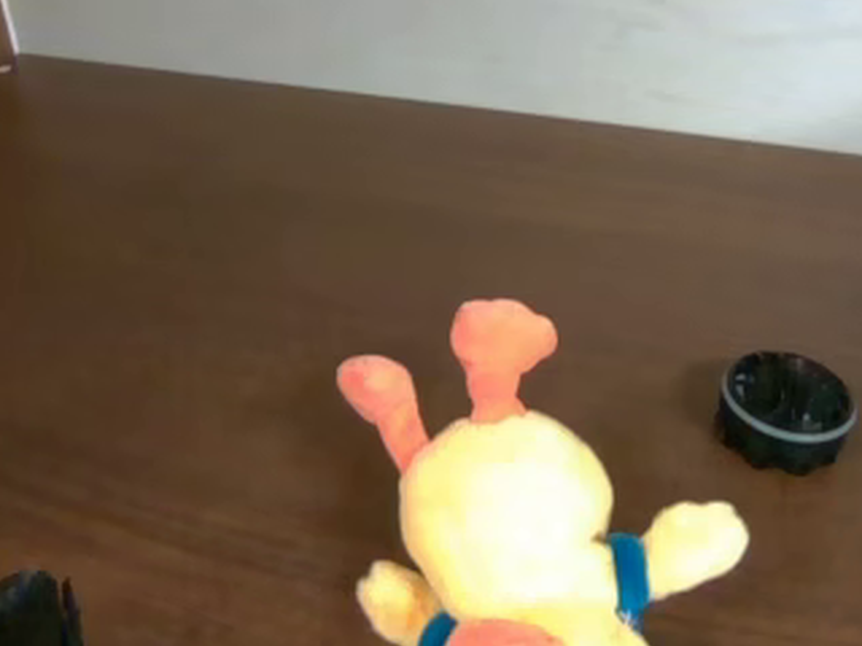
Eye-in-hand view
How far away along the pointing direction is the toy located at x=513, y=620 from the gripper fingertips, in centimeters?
10.3 centimeters.
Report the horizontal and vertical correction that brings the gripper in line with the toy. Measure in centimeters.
Right: 0.5 centimeters / down: 10.7 centimeters.
